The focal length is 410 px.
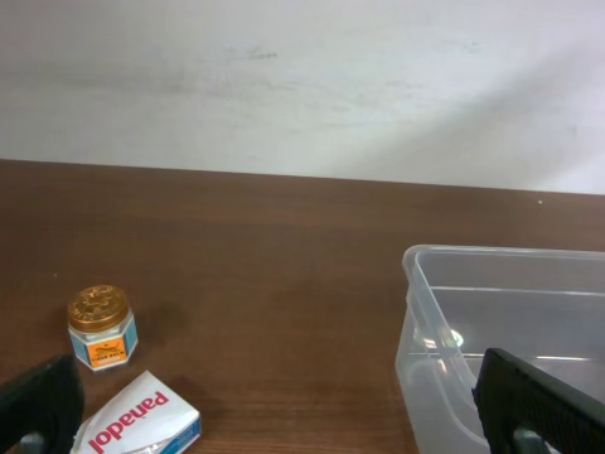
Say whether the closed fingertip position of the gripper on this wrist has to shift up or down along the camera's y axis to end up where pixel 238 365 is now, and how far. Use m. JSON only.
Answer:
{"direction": "down", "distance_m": 0.070}

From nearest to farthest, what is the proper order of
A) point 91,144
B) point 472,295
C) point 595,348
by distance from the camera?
point 472,295, point 595,348, point 91,144

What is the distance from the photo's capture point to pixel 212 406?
272 millimetres

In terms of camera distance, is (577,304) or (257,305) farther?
(257,305)

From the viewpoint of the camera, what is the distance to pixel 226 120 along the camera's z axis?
0.590 meters

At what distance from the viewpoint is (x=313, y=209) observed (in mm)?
539

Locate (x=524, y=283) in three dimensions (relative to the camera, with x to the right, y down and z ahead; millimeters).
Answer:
(156, 40, 294)

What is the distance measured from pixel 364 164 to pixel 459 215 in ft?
0.515

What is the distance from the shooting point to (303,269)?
16.55 inches

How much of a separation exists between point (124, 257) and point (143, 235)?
0.047 meters

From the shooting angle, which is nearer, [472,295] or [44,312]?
[472,295]

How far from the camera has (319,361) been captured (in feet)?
1.039

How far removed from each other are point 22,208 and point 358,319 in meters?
0.415

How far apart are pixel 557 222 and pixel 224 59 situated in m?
0.505

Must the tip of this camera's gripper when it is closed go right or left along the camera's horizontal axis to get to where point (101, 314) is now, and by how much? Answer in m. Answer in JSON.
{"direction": "left", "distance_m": 0.129}

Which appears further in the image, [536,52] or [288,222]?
[536,52]

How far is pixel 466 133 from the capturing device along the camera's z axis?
0.612m

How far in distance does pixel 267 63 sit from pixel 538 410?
55.0 centimetres

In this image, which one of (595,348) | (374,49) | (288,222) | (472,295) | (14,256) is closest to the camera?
(472,295)

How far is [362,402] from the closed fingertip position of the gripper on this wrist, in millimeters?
218

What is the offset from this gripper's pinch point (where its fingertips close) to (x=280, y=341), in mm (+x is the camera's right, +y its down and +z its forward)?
(-13, 58, 236)

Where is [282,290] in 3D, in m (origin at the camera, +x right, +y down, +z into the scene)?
(-0.019, 0.060, 0.388)

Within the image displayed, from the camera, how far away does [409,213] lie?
21.78 inches

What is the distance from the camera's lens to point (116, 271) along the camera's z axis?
15.26 inches

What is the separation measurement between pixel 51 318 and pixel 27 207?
222mm

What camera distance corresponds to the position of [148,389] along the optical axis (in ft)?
0.798

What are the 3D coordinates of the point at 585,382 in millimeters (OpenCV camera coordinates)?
(218, 120, 322)
